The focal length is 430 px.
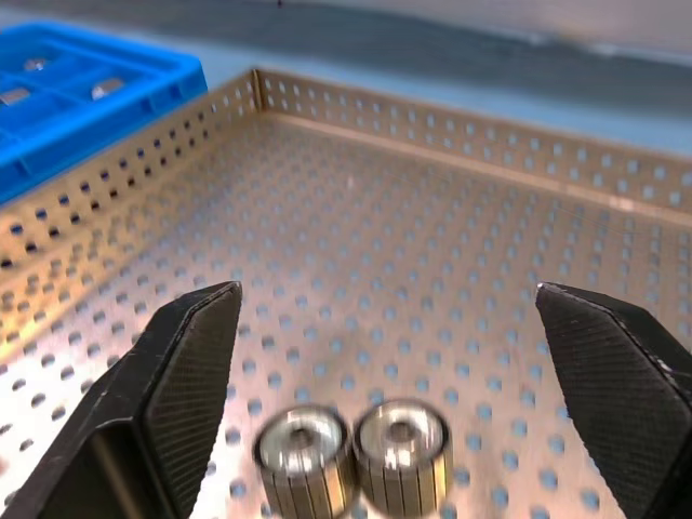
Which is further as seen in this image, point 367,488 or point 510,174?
point 510,174

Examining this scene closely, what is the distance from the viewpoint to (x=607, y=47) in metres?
0.426

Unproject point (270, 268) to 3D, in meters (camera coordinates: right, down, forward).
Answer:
(-0.042, 0.005, 0.248)

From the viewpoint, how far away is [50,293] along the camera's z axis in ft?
0.784

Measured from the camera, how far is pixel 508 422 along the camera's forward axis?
17.8cm

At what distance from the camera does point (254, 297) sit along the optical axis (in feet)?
0.766

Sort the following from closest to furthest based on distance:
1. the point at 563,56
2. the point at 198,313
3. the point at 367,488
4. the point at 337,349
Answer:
the point at 198,313 → the point at 367,488 → the point at 337,349 → the point at 563,56

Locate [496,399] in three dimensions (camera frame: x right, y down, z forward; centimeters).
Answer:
(6.8, 6.1, 18.6)

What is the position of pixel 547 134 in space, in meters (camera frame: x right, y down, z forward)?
(0.137, -0.084, 0.281)

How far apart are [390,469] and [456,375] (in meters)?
0.067

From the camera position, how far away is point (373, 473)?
0.143 meters

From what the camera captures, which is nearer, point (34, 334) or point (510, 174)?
point (34, 334)

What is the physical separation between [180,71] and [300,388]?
0.833 ft

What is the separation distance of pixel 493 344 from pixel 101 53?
16.54 inches

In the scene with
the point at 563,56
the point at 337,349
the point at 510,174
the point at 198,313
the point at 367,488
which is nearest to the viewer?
the point at 198,313

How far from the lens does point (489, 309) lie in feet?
0.720

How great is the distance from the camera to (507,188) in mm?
295

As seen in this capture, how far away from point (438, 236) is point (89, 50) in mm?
375

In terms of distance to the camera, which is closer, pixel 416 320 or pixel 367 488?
pixel 367 488

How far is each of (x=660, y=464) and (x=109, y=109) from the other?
1.029 ft

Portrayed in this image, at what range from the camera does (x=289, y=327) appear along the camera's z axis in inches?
8.62

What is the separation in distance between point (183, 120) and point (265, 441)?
24.5 cm

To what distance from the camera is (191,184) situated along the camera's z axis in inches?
12.01
